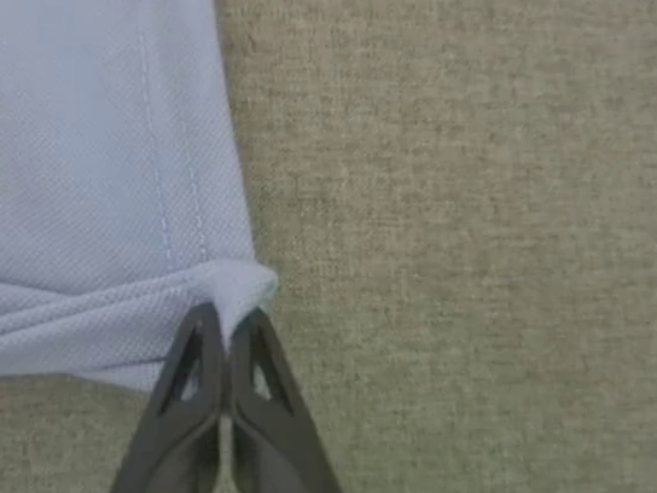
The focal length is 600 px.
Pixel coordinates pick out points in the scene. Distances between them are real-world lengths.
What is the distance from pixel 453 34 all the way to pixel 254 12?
0.043m

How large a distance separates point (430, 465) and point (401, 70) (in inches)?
3.15

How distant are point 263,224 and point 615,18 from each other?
93 millimetres

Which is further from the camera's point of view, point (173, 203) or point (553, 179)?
point (553, 179)

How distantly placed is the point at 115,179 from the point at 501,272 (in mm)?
78

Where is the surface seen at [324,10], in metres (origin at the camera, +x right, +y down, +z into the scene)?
(-0.001, -0.050, 0.128)

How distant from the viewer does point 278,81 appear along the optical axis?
0.123 meters

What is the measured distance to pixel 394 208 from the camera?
4.89 inches

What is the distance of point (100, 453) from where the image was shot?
0.107m

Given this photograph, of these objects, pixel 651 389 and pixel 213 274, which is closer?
pixel 213 274

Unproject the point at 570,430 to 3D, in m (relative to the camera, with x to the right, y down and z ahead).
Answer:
(0.047, 0.036, 0.127)

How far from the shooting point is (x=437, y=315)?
4.85 inches

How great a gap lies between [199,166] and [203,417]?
50mm

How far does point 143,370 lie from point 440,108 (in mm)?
80

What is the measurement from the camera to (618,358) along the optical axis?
13.1 cm

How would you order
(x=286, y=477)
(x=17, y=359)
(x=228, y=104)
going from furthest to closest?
(x=228, y=104)
(x=17, y=359)
(x=286, y=477)

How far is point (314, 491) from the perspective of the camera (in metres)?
0.064

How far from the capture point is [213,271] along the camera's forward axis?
0.101 m

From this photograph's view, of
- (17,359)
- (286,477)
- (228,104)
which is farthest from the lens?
(228,104)

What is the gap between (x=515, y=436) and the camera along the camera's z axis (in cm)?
12.4

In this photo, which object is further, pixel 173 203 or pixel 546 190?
pixel 546 190

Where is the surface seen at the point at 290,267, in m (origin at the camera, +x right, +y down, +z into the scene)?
(-0.008, 0.004, 0.118)

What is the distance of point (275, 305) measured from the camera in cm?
11.6
